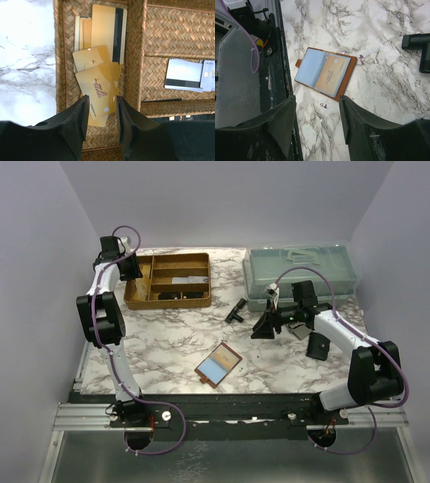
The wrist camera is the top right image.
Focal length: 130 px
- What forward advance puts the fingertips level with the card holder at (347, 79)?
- 4.1 inches
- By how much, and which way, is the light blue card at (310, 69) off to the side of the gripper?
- left: 1.0 inches
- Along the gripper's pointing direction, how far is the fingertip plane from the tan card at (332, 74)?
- 4.9 inches
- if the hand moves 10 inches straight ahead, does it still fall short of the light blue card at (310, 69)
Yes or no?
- no
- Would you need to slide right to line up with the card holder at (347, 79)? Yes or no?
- yes
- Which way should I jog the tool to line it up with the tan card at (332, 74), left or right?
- right
